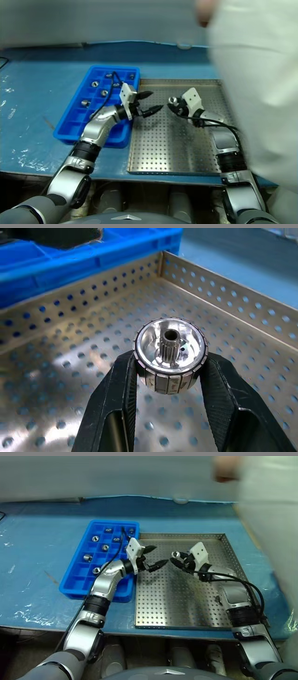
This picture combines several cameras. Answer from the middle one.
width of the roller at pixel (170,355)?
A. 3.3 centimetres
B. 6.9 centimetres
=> A
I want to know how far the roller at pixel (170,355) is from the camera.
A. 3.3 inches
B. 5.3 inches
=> A
